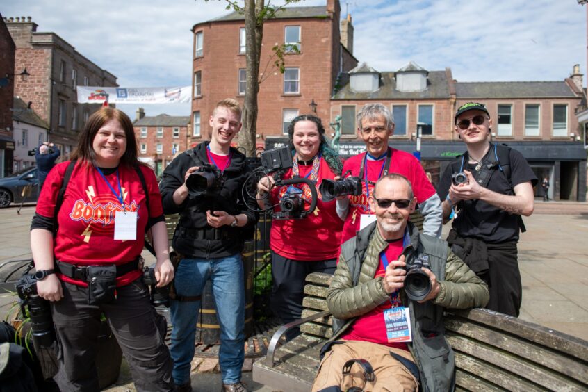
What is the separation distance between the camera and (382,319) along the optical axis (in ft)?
7.29

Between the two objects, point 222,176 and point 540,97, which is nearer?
point 222,176

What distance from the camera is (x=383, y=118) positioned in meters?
2.74

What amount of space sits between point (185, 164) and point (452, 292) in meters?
1.83

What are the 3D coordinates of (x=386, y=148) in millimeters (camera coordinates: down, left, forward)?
(-330, -643, 2869)

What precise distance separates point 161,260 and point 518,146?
29.1m

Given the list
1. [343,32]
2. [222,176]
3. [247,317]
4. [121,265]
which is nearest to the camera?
[121,265]

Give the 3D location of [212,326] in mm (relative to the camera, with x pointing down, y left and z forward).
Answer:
(1165, 730, 3699)

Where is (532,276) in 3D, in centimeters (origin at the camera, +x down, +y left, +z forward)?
(124, -370, 641)

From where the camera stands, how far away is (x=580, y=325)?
4.30 meters

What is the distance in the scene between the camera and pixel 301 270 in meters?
2.90

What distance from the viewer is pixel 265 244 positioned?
4.68 meters

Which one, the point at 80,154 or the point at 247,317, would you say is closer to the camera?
the point at 80,154

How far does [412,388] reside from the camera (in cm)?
200

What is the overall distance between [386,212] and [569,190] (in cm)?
3080

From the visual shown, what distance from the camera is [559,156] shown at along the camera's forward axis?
26.6 meters

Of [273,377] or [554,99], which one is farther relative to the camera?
[554,99]

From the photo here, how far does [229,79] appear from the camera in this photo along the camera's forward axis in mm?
27562

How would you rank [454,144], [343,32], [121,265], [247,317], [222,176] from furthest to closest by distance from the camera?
[343,32] → [454,144] → [247,317] → [222,176] → [121,265]

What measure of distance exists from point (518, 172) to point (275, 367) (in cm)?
187

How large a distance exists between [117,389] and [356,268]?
6.58ft

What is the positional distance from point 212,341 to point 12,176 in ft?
52.2

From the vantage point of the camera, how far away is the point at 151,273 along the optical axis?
2324 mm
